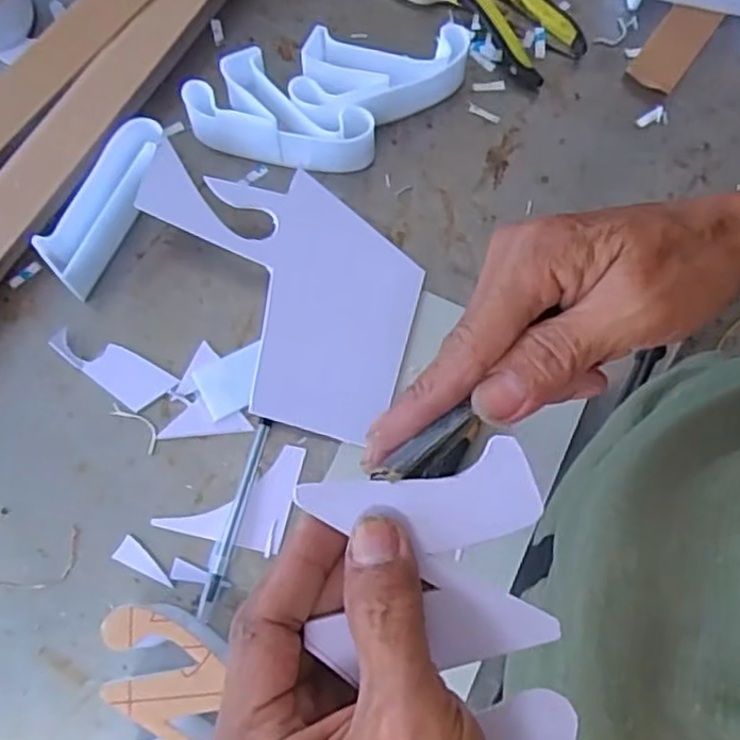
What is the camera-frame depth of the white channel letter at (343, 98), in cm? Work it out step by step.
Opposite edges: (180, 90), (462, 83)
Real size across the line of sight ≈ 21.1 cm
Size in pixels = √((462 − 180)² + (90 − 83)²) = 282 px
Focal length ≈ 730 px
Depth = focal length × real size ÷ size in pixels = 730 × 21.1 ÷ 282 = 54.6 cm
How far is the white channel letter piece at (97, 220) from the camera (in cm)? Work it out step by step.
Opposite edges: (156, 121), (57, 278)
Real size across the line of sight ≈ 13.1 cm
Size in pixels = √((156 − 57)² + (278 − 121)²) = 186 px
Depth = focal length × real size ÷ size in pixels = 730 × 13.1 ÷ 186 = 51.4 cm
